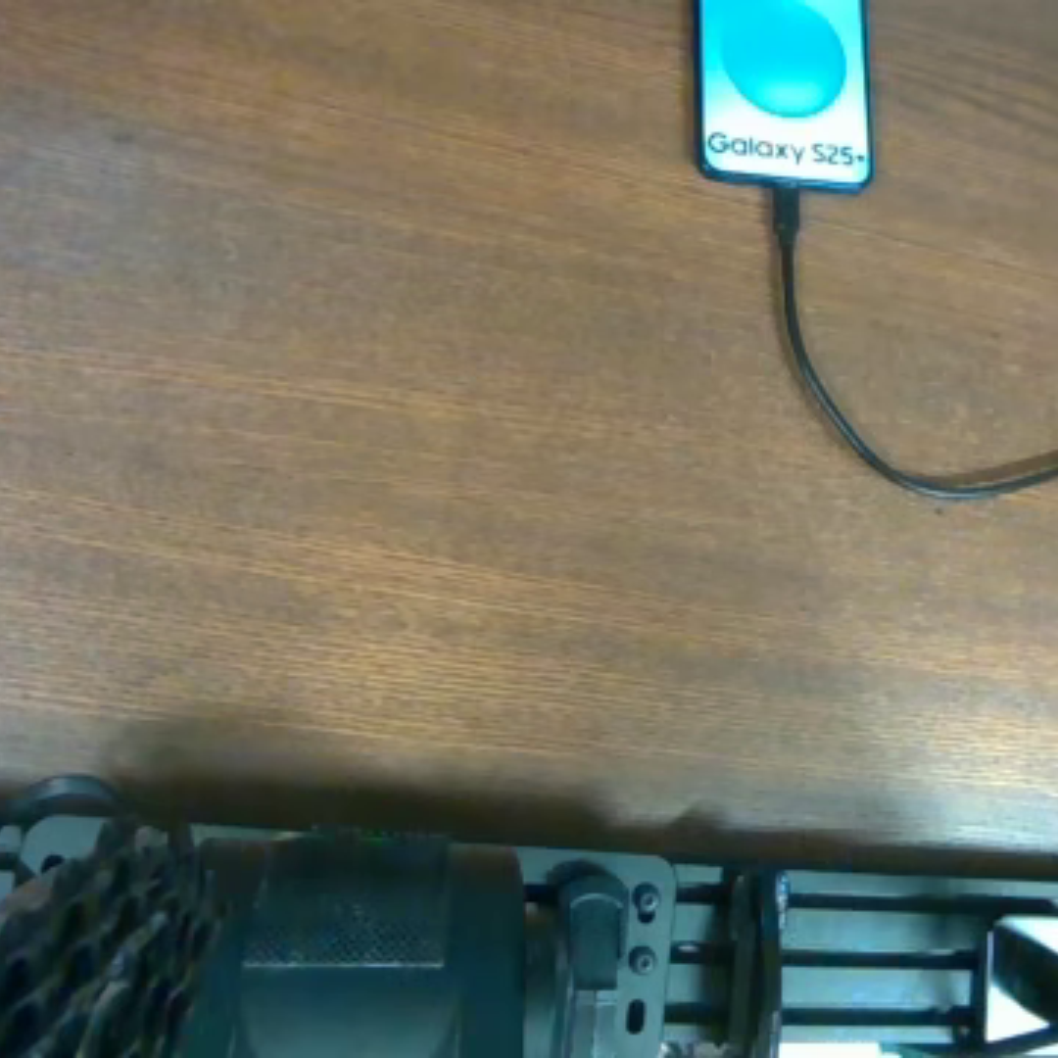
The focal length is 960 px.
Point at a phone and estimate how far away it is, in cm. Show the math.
Location: (786, 92)
Opposite edges: (697, 95), (868, 95)
Size in pixels = 868 - 697 = 171 px
Physical size ~ 7.5 cm
Depth = focal length * physical size / size in pixels = 960 * 7.5 / 171 = 42.1 cm
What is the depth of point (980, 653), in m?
0.40
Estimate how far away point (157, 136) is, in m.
0.34
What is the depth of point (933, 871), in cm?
37.9
